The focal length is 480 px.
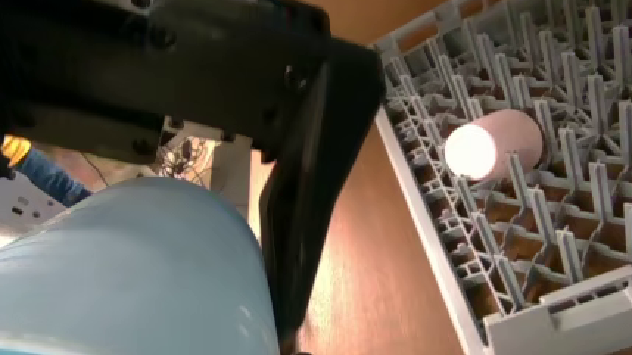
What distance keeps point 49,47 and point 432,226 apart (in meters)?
0.47

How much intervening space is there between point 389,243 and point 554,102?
26.2 centimetres

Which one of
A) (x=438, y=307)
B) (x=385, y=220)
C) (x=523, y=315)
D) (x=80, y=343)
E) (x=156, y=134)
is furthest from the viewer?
(x=385, y=220)

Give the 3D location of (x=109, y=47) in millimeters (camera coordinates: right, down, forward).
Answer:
(-61, -38, 138)

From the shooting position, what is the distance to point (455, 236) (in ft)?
1.80

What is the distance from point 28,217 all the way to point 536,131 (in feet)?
1.64

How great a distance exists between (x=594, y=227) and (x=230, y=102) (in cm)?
45.4

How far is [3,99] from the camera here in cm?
14.4

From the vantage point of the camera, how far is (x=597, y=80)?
0.54 meters

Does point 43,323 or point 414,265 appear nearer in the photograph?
point 43,323

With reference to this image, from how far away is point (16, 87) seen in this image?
0.477ft

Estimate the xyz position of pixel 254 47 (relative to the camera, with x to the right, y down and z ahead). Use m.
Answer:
(-0.018, -0.037, 0.137)

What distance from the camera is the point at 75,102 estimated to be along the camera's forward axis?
149 mm

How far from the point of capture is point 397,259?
58.1 cm

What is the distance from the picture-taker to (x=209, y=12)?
0.431 feet

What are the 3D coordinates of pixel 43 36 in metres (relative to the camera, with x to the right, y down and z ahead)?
(-0.080, -0.042, 0.136)

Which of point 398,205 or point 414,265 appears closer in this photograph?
point 414,265

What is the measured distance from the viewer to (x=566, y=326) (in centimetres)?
38.6

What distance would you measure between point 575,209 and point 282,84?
44.7 centimetres

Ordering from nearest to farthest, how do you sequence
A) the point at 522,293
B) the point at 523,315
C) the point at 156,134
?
the point at 156,134, the point at 523,315, the point at 522,293

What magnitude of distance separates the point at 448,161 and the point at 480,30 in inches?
12.03

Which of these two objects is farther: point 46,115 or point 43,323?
point 46,115

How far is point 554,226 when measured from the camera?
494 millimetres
